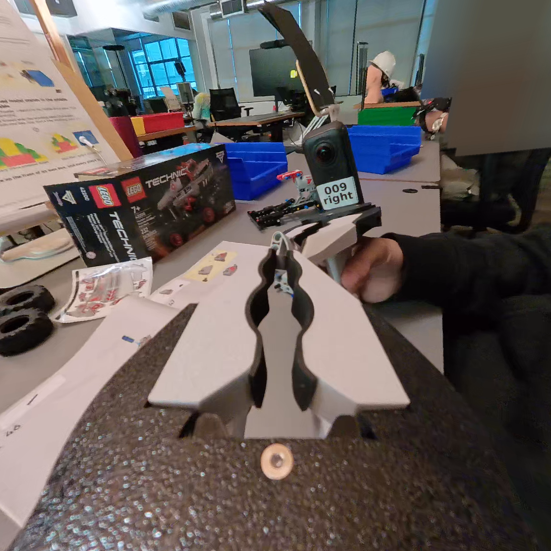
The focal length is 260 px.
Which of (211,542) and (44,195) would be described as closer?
(211,542)

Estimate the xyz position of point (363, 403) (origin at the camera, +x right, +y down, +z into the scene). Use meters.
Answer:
(0.022, 0.032, 0.063)

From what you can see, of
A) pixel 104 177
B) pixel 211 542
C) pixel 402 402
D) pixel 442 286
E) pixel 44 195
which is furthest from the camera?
pixel 44 195

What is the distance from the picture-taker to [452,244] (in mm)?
292

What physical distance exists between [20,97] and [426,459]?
0.629 m

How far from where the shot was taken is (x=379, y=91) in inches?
95.16

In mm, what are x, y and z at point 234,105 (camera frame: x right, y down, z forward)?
(-665, -2825, 4441)

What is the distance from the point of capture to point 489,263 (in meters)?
0.293

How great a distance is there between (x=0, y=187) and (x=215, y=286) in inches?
12.80

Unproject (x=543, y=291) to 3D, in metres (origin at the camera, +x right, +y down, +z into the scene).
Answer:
(0.299, 0.018, 0.284)

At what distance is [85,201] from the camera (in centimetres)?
36.5

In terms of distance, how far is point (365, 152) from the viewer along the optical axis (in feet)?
2.547

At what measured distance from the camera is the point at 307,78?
1.172 m

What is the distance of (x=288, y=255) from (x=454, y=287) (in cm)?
25.4

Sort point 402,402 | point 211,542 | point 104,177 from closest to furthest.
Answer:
point 211,542, point 402,402, point 104,177

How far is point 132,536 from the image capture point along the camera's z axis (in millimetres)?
40

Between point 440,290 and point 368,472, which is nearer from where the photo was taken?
point 368,472

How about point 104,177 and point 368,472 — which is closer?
point 368,472

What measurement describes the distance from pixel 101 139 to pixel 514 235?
660mm

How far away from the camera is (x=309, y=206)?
0.543m

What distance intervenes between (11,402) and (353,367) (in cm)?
32.9

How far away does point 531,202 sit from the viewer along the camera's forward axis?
1020 millimetres

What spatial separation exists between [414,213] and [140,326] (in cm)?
52.4
